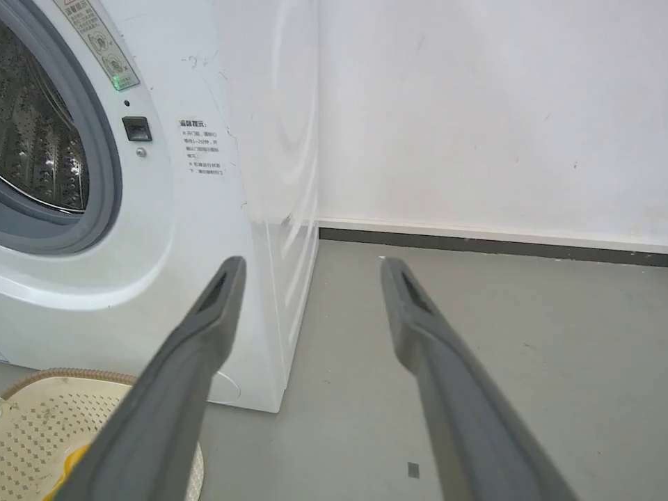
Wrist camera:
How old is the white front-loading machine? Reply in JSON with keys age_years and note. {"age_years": null, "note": "can't tell the machine's age from the photo"}
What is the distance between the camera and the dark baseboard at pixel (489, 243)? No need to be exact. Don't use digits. Eighty-nine centimetres.
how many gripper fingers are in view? two
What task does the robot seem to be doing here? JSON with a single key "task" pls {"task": "probably laundry, moving items between the basket and the washing machine"}
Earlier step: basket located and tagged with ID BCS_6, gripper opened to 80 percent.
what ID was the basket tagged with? BCS_6
